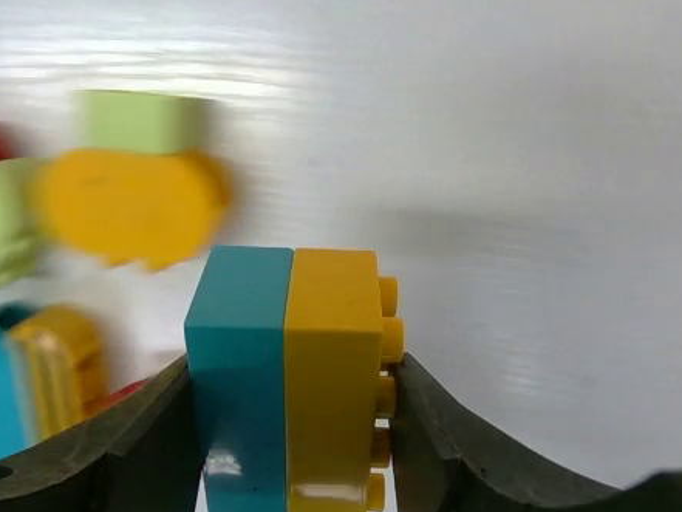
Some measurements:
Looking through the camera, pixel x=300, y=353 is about 0.115 meters away.
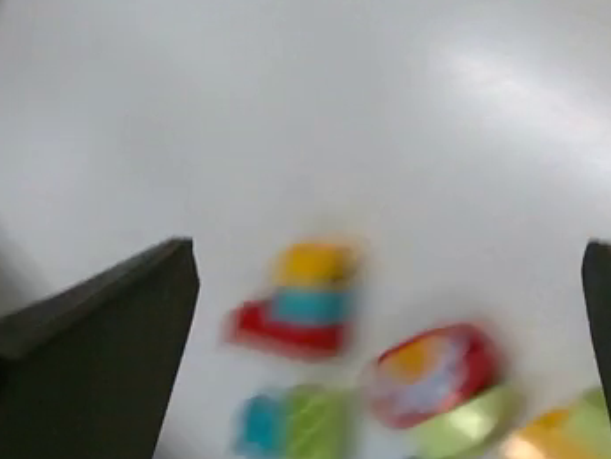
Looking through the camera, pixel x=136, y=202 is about 0.533 meters away.
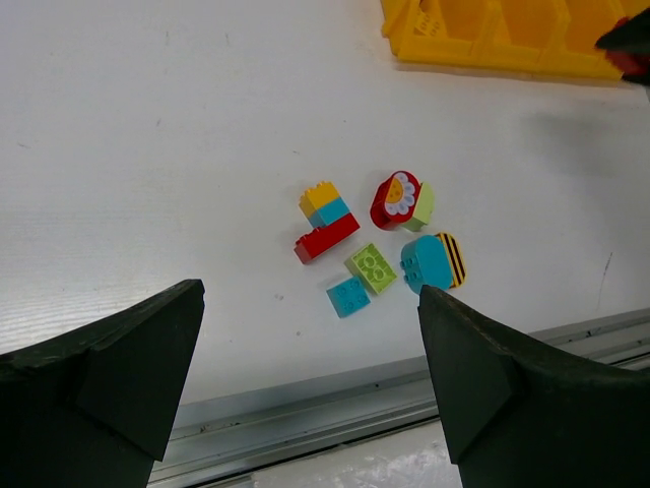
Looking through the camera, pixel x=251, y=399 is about 0.366 meters away.
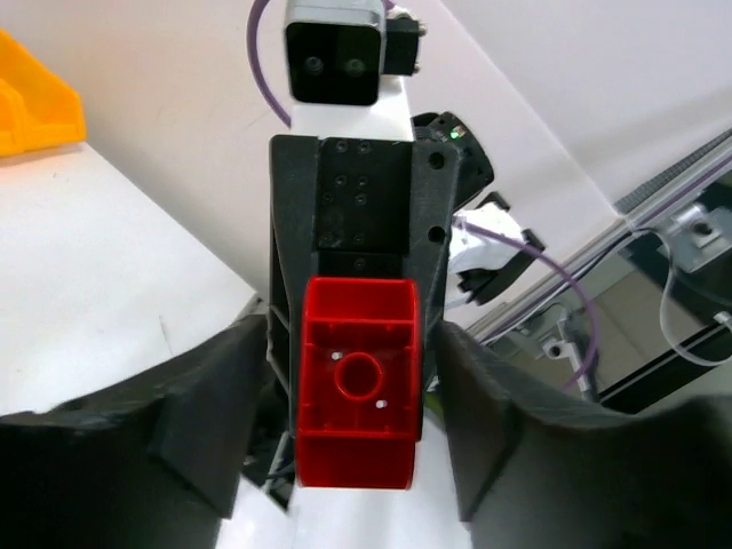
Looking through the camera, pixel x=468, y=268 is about 0.472 meters away.
